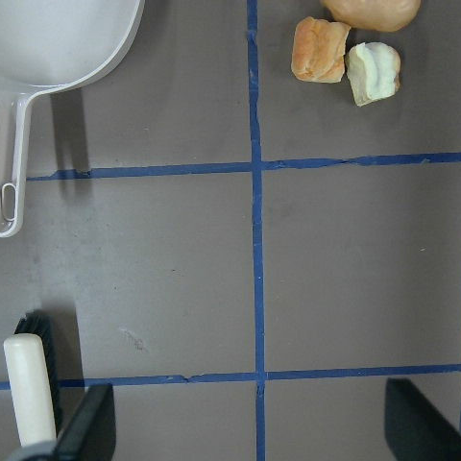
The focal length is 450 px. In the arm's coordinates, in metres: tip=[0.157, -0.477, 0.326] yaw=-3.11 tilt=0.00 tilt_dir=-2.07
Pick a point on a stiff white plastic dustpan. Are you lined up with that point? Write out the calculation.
Stiff white plastic dustpan: at (15, 50)
Going straight down, the gripper lands at: (224, 251)
Gap right in the picture ≈ -0.207 m
Gap up in the picture ≈ 0.213 m
Picture right, in the arm's axes = (cos(yaw), sin(yaw)) = (cos(-3.11), sin(-3.11)) = (-1.000, -0.032)
Picture up, in the arm's axes = (-sin(yaw), cos(yaw)) = (0.032, -1.000)
Move = gap right · picture right + gap up · picture up = -0.207 · (-1.000, -0.032) + 0.213 · (0.032, -1.000) = (0.214, -0.206) m
New position = tip + move = (0.157, -0.477) + (0.214, -0.206) = (0.371, -0.683) m
Length of the move = √(0.214² + (-0.206)²) = 0.297 m
Lined up (within 0.02 m)? 0.297 ≥ 0.02, so no
